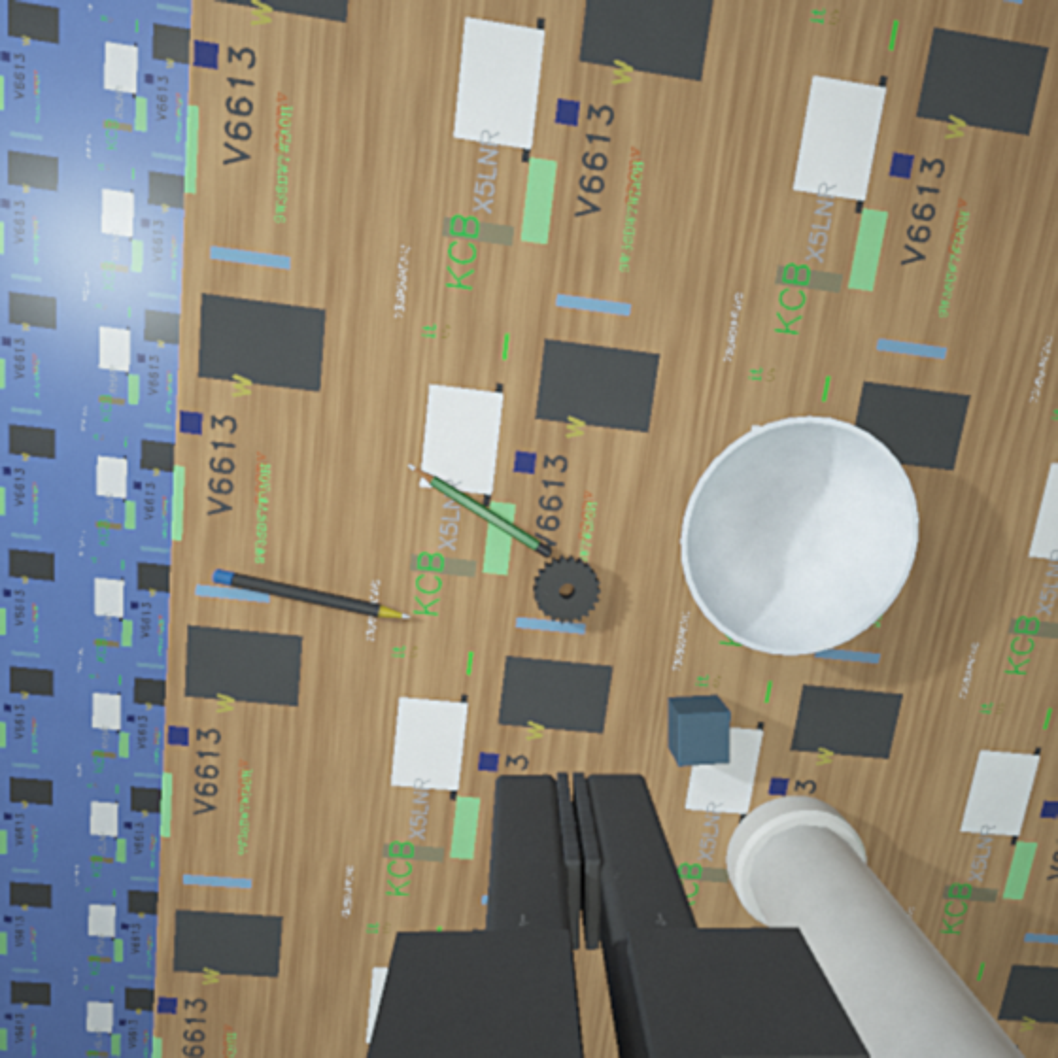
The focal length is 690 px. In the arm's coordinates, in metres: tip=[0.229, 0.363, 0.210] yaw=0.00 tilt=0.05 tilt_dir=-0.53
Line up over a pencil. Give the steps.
Pencil: at (484, 512)
Where the gripper would land: (515, 539)
Gap right in the image ~ -0.019 m
Gap up in the image ~ 0.018 m
Image right, in the arm's axes = (cos(yaw), sin(yaw)) = (cos(0.00), sin(0.00)) = (1.000, 0.000)
Image up, in the arm's axes = (-sin(yaw), cos(yaw)) = (0.000, 1.000)
Move = gap right * image right + gap up * image up = -0.019 * (1.000, 0.000) + 0.018 * (0.000, 1.000) = (-0.019, 0.018) m
Target = tip + move = (0.229, 0.363) + (-0.019, 0.018) = (0.210, 0.381) m
Length of the move = sqrt((-0.019)**2 + 0.018**2) = 0.026 m
Lined up to begin with (within 0.02 m)? 0.026 >= 0.02, so no
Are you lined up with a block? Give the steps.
Block: at (698, 730)
Where the gripper would land: (515, 539)
Gap right in the image ~ 0.112 m
Gap up in the image ~ -0.116 m
Image right, in the arm's axes = (cos(yaw), sin(yaw)) = (cos(0.00), sin(0.00)) = (1.000, 0.000)
Image up, in the arm's axes = (-sin(yaw), cos(yaw)) = (0.000, 1.000)
Move = gap right * image right + gap up * image up = 0.112 * (1.000, 0.000) + (-0.116) * (0.000, 1.000) = (0.112, -0.116) m
Target = tip + move = (0.229, 0.363) + (0.112, -0.116) = (0.341, 0.247) m
Length of the move = sqrt(0.112**2 + (-0.116)**2) = 0.161 m
Lined up (within 0.02 m)? 0.161 >= 0.02, so no
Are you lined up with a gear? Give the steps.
Gear: at (573, 599)
Where the gripper would land: (515, 539)
Gap right in the image ~ 0.035 m
Gap up in the image ~ -0.036 m
Image right, in the arm's axes = (cos(yaw), sin(yaw)) = (cos(0.00), sin(0.00)) = (1.000, 0.000)
Image up, in the arm's axes = (-sin(yaw), cos(yaw)) = (0.000, 1.000)
Move = gap right * image right + gap up * image up = 0.035 * (1.000, 0.000) + (-0.036) * (0.000, 1.000) = (0.035, -0.036) m
Target = tip + move = (0.229, 0.363) + (0.035, -0.036) = (0.264, 0.327) m
Length of the move = sqrt(0.035**2 + (-0.036)**2) = 0.050 m
Lined up (within 0.02 m)? 0.050 >= 0.02, so no
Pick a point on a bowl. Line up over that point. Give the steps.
Bowl: at (800, 535)
Where the gripper would land: (515, 539)
Gap right in the image ~ 0.179 m
Gap up in the image ~ 0.002 m
Image right, in the arm's axes = (cos(yaw), sin(yaw)) = (cos(0.00), sin(0.00)) = (1.000, 0.000)
Image up, in the arm's axes = (-sin(yaw), cos(yaw)) = (0.000, 1.000)
Move = gap right * image right + gap up * image up = 0.179 * (1.000, 0.000) + 0.002 * (0.000, 1.000) = (0.179, 0.002) m
Target = tip + move = (0.229, 0.363) + (0.179, 0.002) = (0.408, 0.365) m
Length of the move = sqrt(0.179**2 + 0.002**2) = 0.179 m
Lined up to begin with (within 0.02 m)? 0.179 >= 0.02, so no
